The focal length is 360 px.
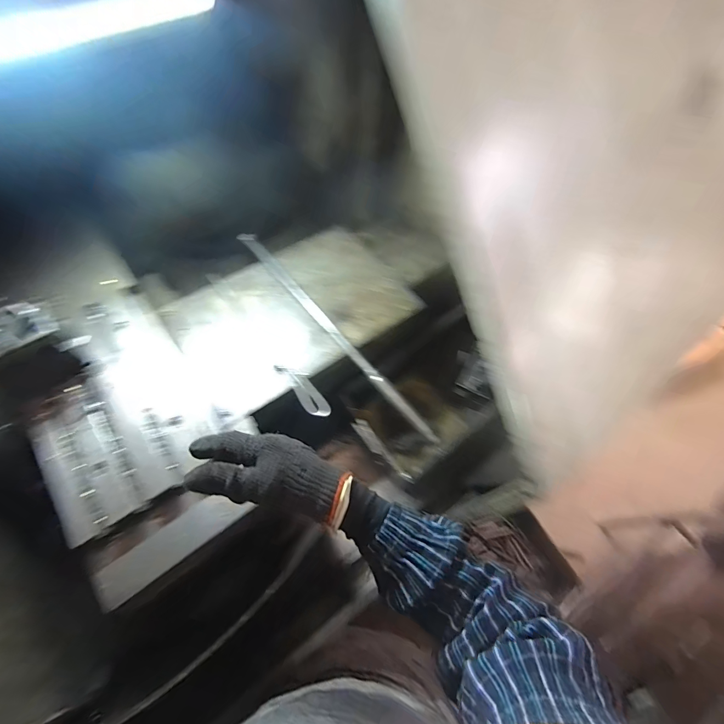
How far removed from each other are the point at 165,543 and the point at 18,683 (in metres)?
0.202

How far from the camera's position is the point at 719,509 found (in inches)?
32.11

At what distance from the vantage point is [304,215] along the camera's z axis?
38.17 inches

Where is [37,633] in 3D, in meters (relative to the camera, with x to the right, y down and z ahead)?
(-0.413, 0.346, 0.461)

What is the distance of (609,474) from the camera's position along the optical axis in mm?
1647

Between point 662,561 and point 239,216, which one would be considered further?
point 662,561

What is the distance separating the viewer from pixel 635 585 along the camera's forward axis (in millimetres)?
1026

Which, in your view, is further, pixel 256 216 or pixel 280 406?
pixel 256 216

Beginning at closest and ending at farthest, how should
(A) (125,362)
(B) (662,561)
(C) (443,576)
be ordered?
(C) (443,576)
(A) (125,362)
(B) (662,561)

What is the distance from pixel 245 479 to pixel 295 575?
1.330ft

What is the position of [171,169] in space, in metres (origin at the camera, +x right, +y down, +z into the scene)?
(-0.374, -0.379, 0.713)

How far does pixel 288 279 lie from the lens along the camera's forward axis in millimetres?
734

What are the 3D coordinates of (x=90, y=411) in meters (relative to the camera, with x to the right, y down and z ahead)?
(-0.381, 0.069, 0.508)

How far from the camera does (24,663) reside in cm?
42.7

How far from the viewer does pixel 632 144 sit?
0.296 m

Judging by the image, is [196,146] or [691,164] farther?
[196,146]

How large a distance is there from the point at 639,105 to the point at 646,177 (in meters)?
0.055

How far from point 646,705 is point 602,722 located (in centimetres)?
55.0

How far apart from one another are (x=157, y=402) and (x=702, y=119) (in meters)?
0.685

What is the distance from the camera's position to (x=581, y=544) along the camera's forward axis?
1.680 meters

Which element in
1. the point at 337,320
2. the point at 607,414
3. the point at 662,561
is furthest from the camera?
the point at 607,414

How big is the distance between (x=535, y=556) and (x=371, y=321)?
3.625 ft

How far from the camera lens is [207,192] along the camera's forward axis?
0.787 m
